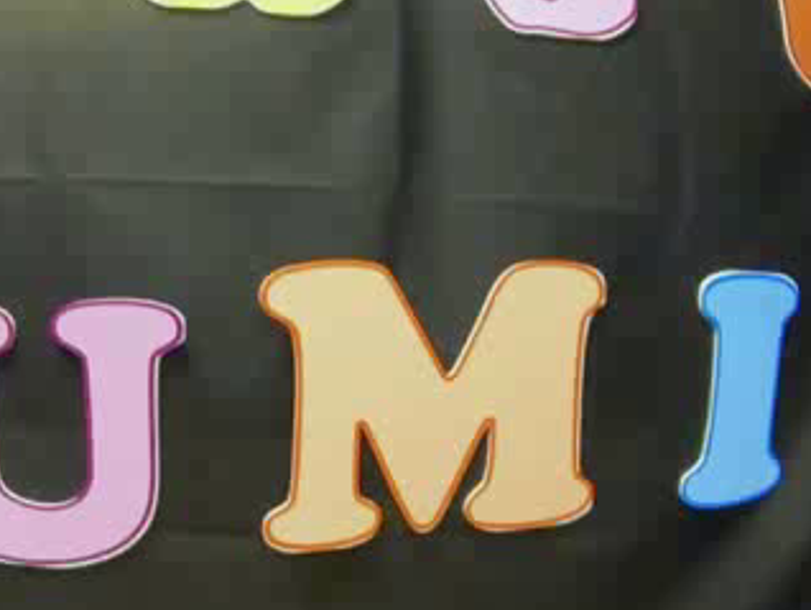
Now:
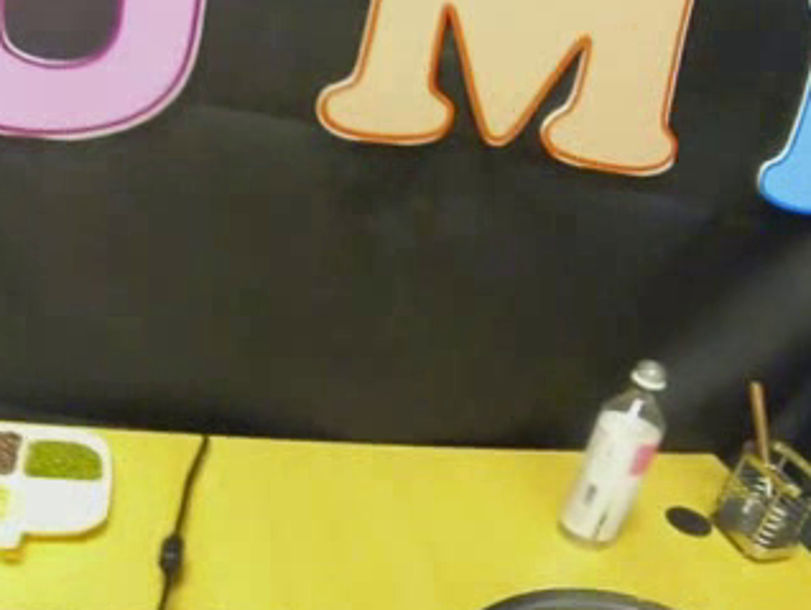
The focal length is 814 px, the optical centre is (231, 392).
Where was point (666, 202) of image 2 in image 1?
[592, 538]
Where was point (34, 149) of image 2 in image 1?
[39, 575]
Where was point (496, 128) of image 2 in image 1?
[421, 519]
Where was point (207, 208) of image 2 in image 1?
[187, 607]
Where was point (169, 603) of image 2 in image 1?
out of view
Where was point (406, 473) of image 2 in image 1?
out of view
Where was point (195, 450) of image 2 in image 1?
out of view
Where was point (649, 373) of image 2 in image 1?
out of view
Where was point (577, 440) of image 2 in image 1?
out of view
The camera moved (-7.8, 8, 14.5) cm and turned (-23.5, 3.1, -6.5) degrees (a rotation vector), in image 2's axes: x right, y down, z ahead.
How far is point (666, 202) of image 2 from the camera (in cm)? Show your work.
Match in image 1: (592, 538)
Lens distortion: too large to triangulate
Estimated depth ≈ 68.5 cm
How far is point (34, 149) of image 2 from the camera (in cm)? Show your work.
Match in image 1: (39, 575)
Lens distortion: too large to triangulate
Estimated depth ≈ 65.1 cm
